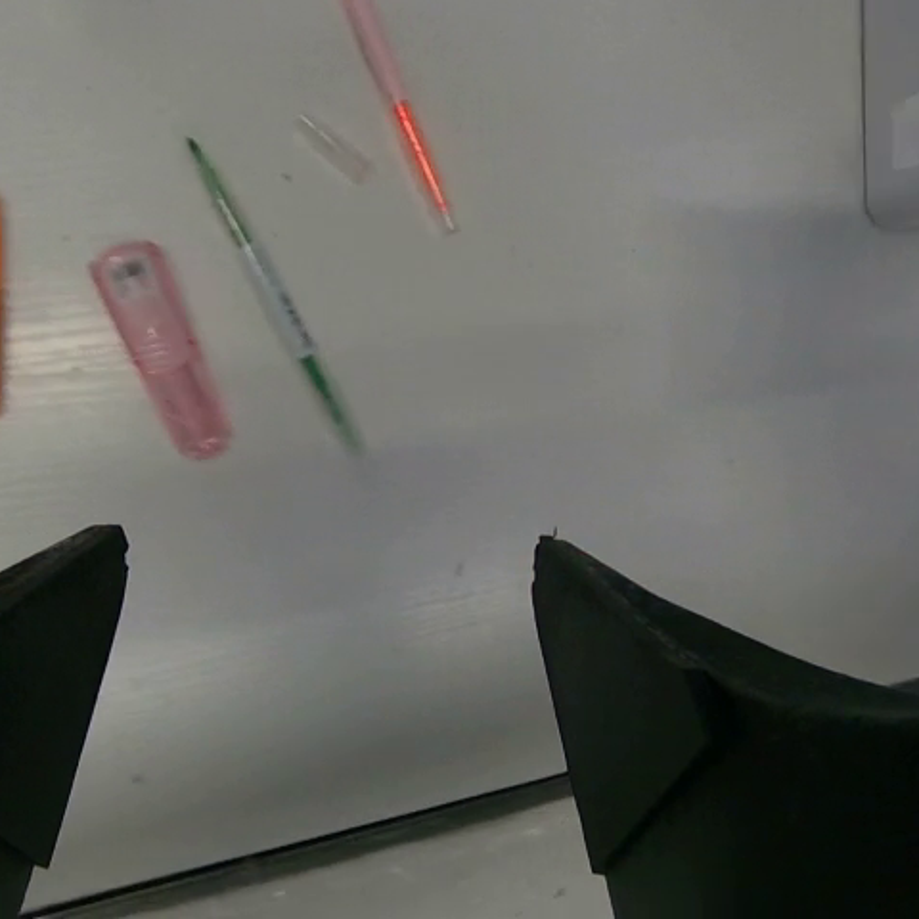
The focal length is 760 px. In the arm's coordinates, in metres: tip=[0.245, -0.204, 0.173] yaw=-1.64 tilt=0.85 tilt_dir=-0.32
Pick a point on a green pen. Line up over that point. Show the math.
Green pen: at (284, 316)
Where the gripper would land: (231, 481)
Error right in the image ≈ 0.021 m
Error up in the image ≈ 0.066 m
Image right, in the arm's axes = (cos(yaw), sin(yaw)) = (cos(-1.64), sin(-1.64)) = (-0.069, -0.998)
Image up, in the arm's axes = (-sin(yaw), cos(yaw)) = (0.998, -0.069)
Move = error right × image right + error up × image up = 0.021 × (-0.069, -0.998) + 0.066 × (0.998, -0.069) = (0.064, -0.026) m
Goal = tip + move = (0.245, -0.204) + (0.064, -0.026) = (0.309, -0.230) m
Distance to move = √(0.064² + (-0.026)²) = 0.069 m
Already lined up (within 0.02 m)? 0.069 ≥ 0.02, so no
